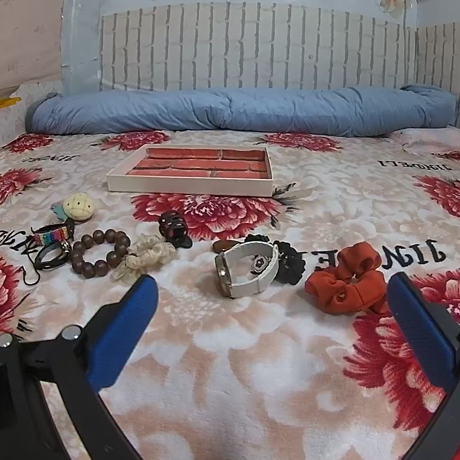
Which one, the cream plush charm or the white-strap watch, is not the rightmost of the two?
1. the cream plush charm 2. the white-strap watch
1
Was the camera aimed too far left to have the cream plush charm centred?
1. no 2. yes
1
In a mirrored copy of the camera image, which side of the white-strap watch would the orange scrunchie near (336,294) appear on: left or right?
1. left 2. right
1
If a sonar at the camera pinged, whose echo would come back last, the cream plush charm or the orange scrunchie?
1. the orange scrunchie 2. the cream plush charm
2
Which side edge, right or left, could the orange scrunchie reach with the shorter sideways trip?
1. left 2. right
2
If the rule is 'grab the orange scrunchie unless it is farther from the camera than the cream plush charm', should the orange scrunchie be grabbed?
1. no 2. yes
2
